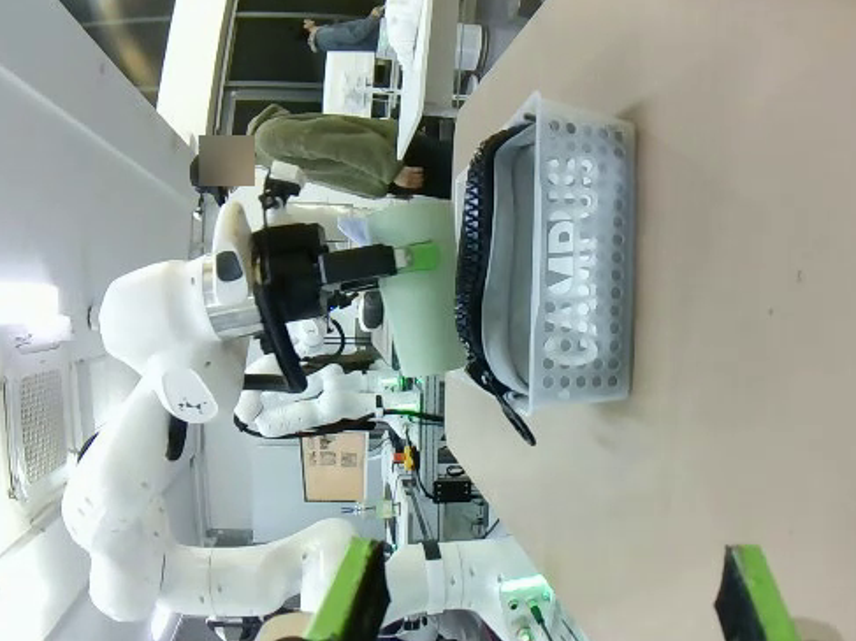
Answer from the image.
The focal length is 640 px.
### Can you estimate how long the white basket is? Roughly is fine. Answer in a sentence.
The actual length of the white basket is close to 20 cm.

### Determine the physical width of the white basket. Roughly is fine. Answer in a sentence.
The white basket has a width of 8 cm.

